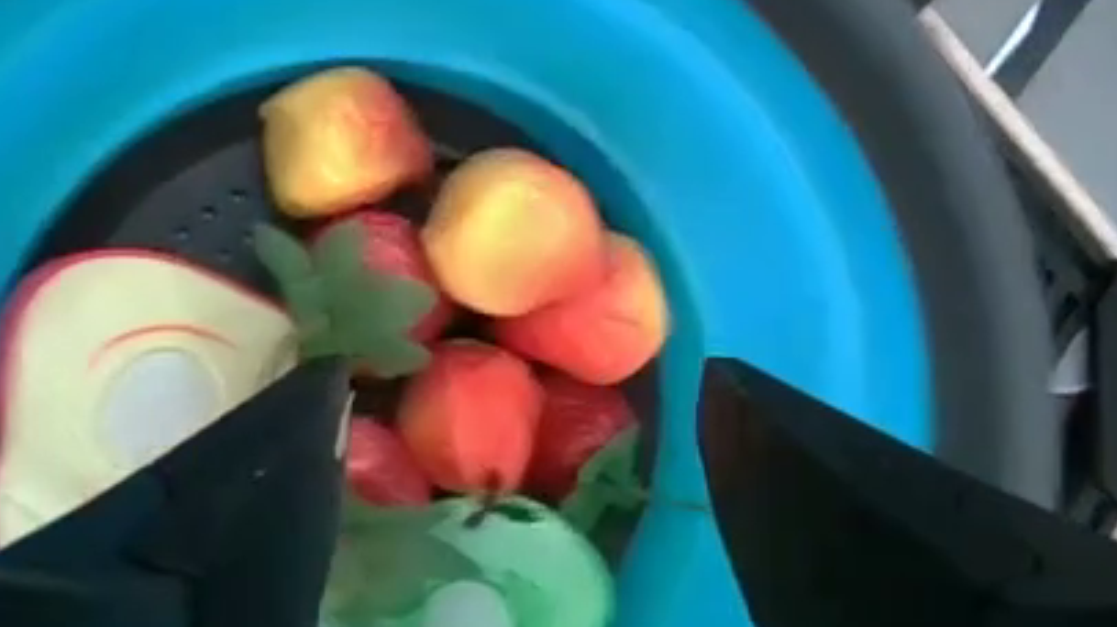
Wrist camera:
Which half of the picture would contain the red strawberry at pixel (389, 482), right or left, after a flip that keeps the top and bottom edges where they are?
right
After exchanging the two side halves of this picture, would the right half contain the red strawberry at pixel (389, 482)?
yes
